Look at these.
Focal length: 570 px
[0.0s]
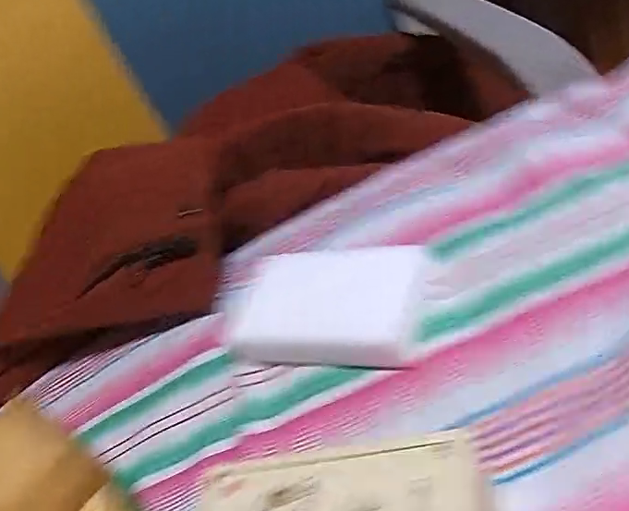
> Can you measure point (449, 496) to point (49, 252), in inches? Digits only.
14.9
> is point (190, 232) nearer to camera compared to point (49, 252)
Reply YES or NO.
YES
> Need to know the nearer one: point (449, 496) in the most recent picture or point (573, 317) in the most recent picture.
point (449, 496) in the most recent picture
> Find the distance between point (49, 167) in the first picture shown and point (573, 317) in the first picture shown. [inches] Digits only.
32.8
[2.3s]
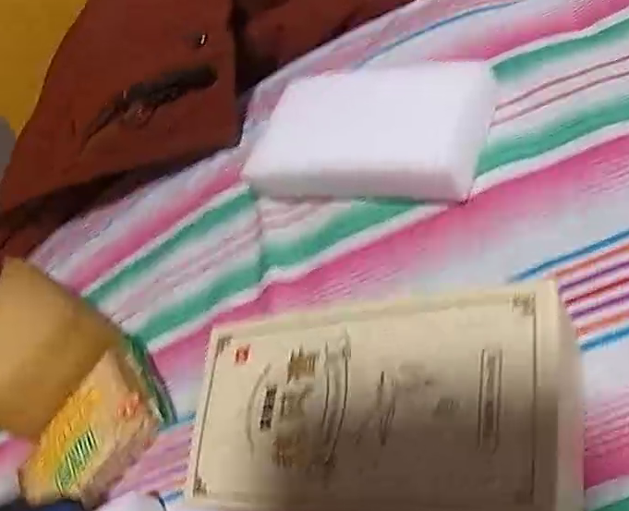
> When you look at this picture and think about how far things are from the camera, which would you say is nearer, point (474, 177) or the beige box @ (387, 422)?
beige box @ (387, 422)
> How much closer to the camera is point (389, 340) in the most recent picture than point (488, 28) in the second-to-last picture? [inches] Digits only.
15.2
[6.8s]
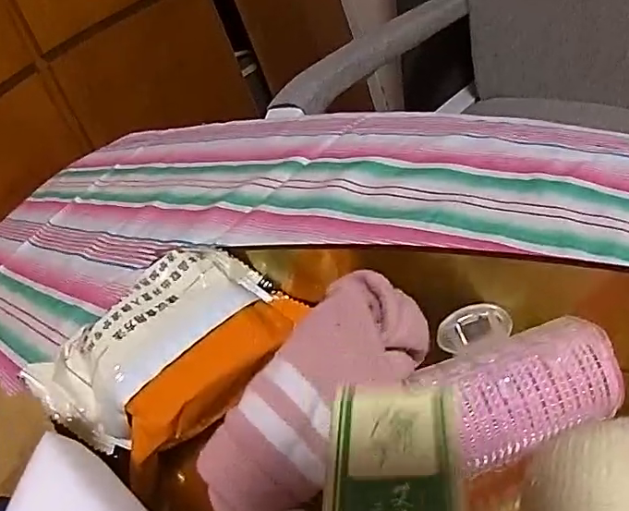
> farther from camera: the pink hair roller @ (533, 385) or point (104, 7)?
point (104, 7)
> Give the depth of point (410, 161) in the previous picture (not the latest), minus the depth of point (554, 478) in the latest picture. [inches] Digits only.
3.0
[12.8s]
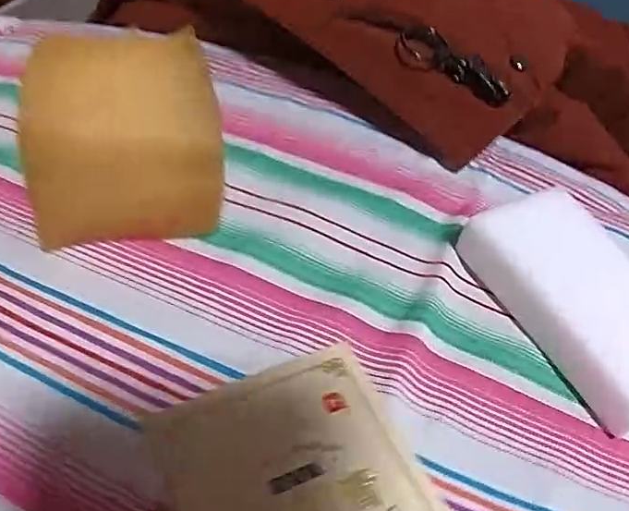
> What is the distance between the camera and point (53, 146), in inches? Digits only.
7.0
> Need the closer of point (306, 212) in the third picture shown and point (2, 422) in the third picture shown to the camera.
point (2, 422) in the third picture shown
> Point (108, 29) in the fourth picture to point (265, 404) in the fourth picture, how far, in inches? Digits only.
12.6
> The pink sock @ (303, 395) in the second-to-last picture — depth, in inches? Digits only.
7.0
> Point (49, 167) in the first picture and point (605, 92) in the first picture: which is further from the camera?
point (49, 167) in the first picture
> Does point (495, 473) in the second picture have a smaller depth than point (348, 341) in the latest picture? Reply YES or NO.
YES
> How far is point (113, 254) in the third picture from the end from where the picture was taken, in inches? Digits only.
12.3
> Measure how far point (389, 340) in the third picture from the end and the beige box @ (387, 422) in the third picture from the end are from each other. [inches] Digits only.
0.8
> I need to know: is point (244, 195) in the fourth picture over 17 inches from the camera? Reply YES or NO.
NO
